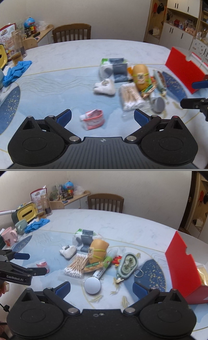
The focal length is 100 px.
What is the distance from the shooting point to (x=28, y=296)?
6.6cm

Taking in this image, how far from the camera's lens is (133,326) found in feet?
0.14

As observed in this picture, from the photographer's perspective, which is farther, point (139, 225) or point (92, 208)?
point (92, 208)

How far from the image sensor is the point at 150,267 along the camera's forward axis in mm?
272

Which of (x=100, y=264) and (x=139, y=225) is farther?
(x=139, y=225)

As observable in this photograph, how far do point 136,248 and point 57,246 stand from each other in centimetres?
29.6

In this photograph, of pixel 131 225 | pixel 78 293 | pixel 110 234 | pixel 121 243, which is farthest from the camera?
pixel 131 225

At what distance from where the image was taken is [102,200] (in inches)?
41.04

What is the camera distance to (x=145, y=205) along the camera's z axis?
0.96 meters

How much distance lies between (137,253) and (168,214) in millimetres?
1108

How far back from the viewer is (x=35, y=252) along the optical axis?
32.3 cm

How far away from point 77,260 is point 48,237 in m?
0.24

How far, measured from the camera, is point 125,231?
40.4 cm

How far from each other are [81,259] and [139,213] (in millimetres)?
1131

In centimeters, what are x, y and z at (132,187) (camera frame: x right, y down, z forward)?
(34.7, -84.6, 85.2)

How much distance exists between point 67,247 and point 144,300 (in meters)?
0.28

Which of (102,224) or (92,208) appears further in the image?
(92,208)

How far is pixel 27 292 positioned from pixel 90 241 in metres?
0.25

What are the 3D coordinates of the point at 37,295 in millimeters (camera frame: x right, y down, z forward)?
(-60, 33, 70)

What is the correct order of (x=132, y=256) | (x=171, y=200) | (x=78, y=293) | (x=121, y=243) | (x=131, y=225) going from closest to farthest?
(x=78, y=293) → (x=132, y=256) → (x=121, y=243) → (x=131, y=225) → (x=171, y=200)

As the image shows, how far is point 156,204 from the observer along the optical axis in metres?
0.90

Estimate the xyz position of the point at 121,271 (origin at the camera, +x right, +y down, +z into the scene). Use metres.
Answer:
(0.050, 0.029, 0.240)

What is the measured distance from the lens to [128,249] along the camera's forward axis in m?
0.32
